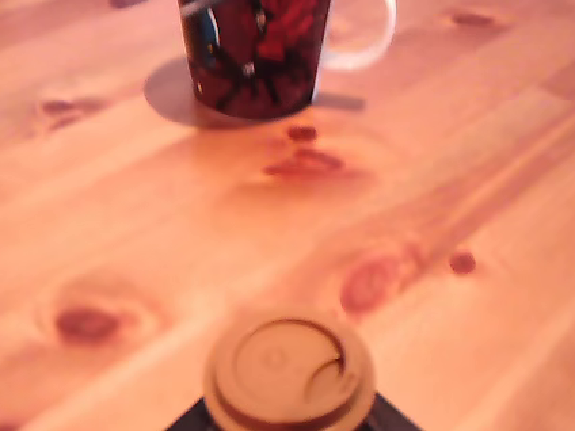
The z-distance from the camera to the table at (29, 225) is 25 cm.
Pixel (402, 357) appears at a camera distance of 22 cm.
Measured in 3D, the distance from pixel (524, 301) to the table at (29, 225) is 20 cm.
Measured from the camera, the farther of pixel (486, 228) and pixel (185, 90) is pixel (185, 90).
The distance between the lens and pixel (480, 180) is 30 cm.
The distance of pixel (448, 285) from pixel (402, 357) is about 4 cm.
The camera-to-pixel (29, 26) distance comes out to 39 cm.
